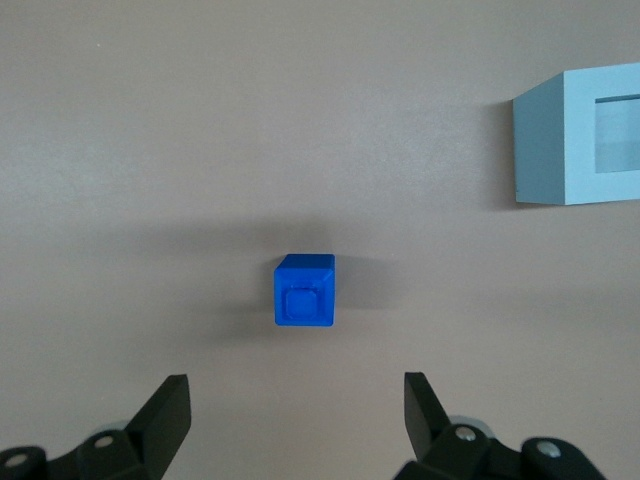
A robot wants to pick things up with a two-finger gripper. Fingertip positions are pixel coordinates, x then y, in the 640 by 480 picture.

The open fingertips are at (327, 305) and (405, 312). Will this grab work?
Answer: No

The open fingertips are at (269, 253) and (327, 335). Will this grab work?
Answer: Yes

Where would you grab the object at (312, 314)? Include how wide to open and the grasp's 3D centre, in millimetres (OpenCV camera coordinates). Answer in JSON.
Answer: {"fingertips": [[266, 290], [347, 290]], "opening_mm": 66, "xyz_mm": [-15, 41, 314]}

